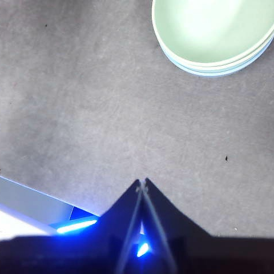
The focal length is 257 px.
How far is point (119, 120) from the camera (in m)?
0.372
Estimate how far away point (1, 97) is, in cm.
43.0
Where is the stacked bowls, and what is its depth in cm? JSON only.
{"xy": [219, 34], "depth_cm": 33.9}
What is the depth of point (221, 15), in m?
0.344
